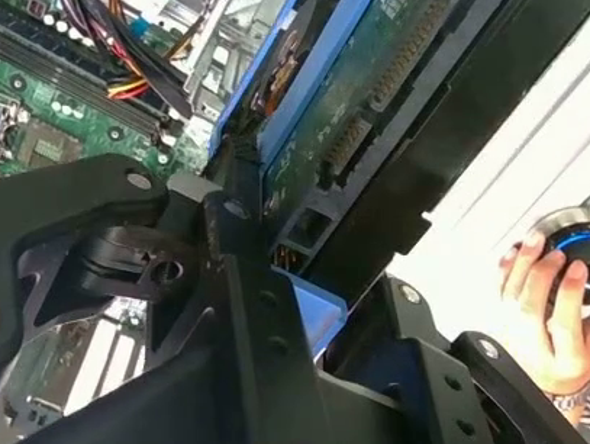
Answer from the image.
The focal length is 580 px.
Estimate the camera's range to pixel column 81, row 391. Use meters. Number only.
0.435
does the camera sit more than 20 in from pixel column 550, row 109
no
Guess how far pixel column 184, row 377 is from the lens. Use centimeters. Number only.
7.5
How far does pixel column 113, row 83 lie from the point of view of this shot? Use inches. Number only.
13.1
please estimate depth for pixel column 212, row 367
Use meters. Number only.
0.079
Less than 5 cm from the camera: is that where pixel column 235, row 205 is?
no
